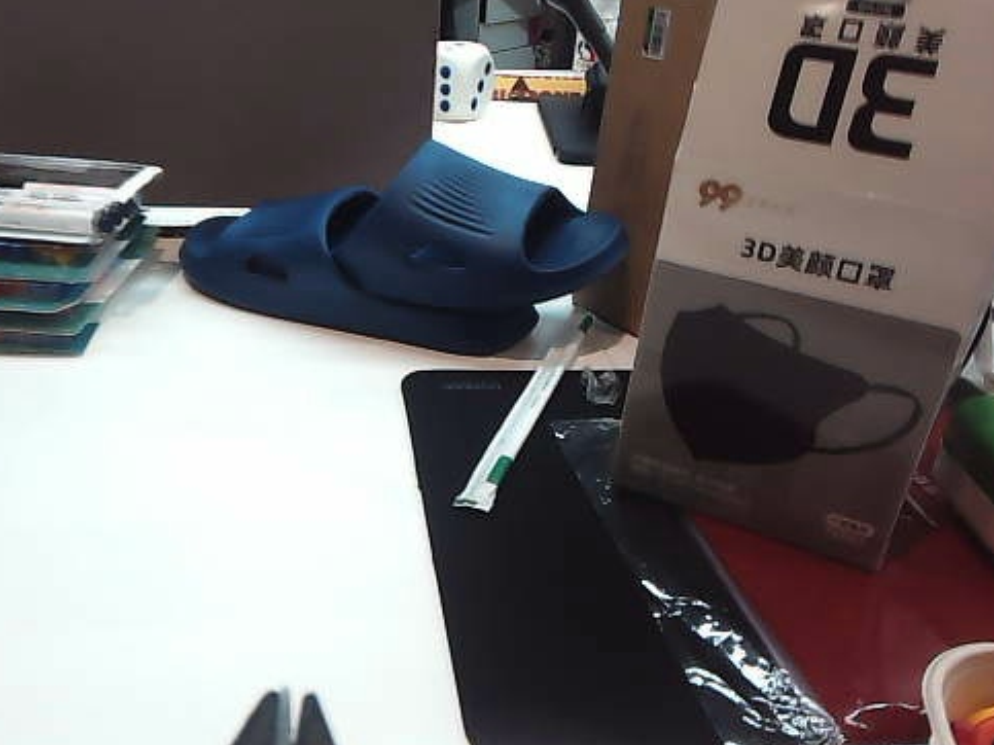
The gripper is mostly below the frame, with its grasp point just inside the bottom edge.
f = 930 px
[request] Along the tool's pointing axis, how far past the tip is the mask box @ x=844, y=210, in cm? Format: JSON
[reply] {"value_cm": 28.3}
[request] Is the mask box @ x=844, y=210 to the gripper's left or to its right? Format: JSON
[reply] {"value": "right"}
